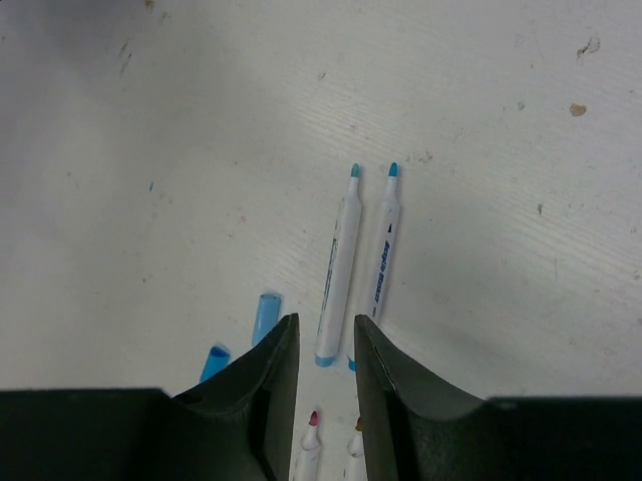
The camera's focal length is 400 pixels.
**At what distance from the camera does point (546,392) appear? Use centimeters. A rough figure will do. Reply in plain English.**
From the lens, point (546,392) is about 19 cm away.

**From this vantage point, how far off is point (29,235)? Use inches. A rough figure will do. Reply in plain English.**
Point (29,235) sits 12 in from the camera.

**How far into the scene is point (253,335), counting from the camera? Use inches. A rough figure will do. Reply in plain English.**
Along the camera's viewing axis, point (253,335) is 9 in out.

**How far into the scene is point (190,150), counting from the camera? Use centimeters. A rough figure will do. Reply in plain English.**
Measured from the camera, point (190,150) is 25 cm away.

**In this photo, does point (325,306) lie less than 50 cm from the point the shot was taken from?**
Yes

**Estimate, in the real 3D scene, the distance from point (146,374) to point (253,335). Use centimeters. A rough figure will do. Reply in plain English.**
Going straight from point (146,374) to point (253,335) covers 10 cm.

